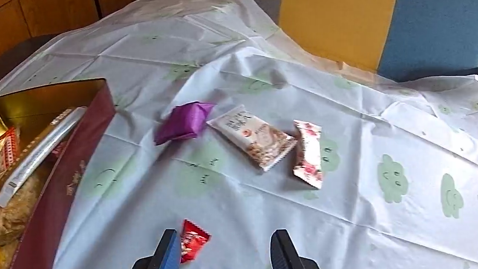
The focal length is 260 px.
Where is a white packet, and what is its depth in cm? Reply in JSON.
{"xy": [252, 137], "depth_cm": 27.7}
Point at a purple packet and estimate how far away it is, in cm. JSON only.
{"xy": [184, 122], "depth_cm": 27.8}
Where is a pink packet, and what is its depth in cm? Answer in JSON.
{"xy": [307, 151], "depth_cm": 26.3}
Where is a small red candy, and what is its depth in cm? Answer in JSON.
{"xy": [194, 240], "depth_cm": 20.6}
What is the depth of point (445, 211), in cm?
22.8
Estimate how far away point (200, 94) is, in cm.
34.2
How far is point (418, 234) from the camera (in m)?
0.21
